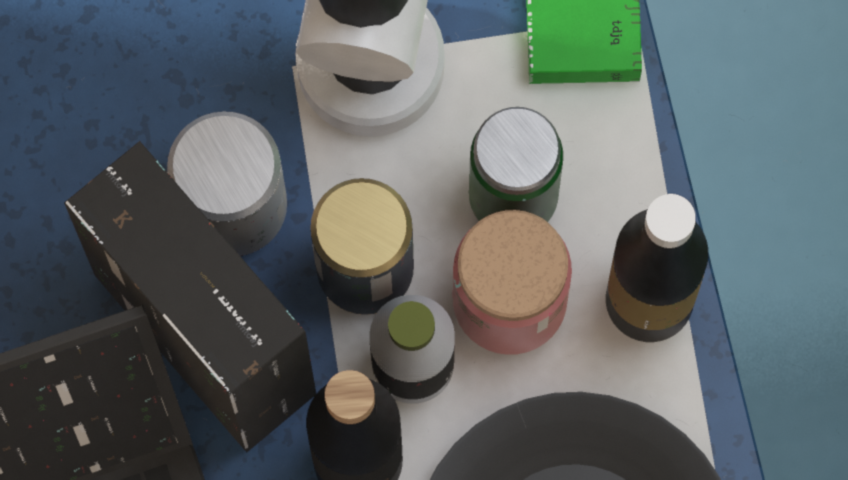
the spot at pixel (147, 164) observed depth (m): 2.24
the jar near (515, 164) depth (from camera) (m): 2.32
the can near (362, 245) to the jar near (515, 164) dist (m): 0.11
